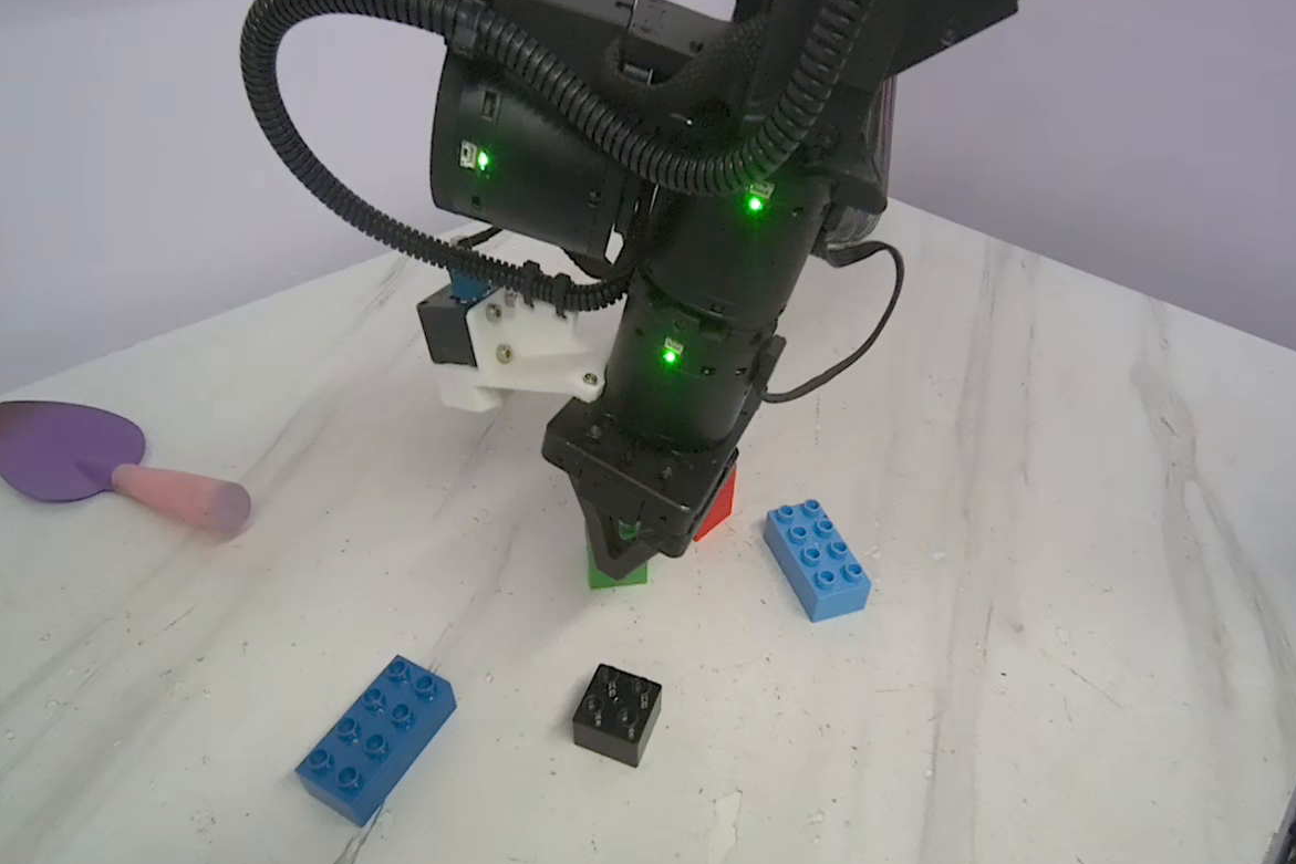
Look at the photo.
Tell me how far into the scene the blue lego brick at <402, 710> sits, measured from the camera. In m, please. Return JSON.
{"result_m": 0.333}
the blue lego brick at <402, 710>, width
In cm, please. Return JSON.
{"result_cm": 3.5}
